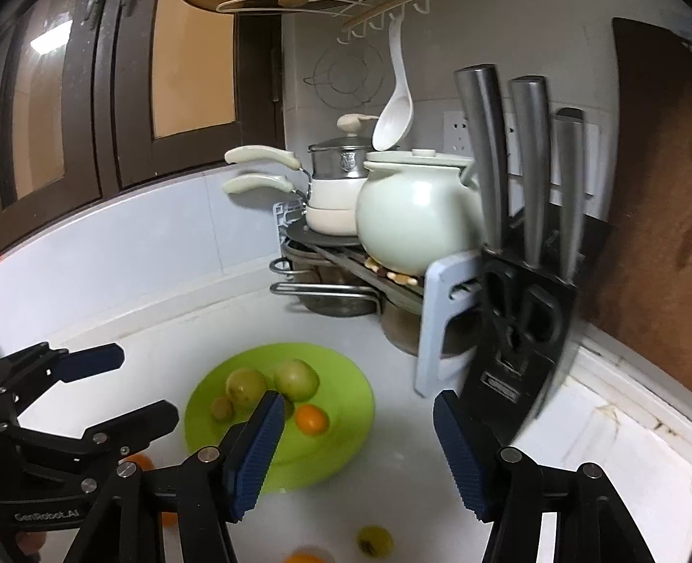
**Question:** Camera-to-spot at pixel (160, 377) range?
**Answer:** about 375 millimetres

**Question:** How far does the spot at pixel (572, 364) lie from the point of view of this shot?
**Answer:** about 306 millimetres

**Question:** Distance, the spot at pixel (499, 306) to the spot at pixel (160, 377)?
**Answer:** about 450 millimetres

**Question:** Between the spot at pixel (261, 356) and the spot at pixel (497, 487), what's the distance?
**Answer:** about 370 millimetres

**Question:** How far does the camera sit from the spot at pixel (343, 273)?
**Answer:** about 454 millimetres

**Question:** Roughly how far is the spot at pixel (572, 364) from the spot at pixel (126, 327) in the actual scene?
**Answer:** about 750 millimetres

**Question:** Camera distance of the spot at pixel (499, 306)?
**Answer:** about 222 millimetres

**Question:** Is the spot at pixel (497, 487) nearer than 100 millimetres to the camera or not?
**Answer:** yes

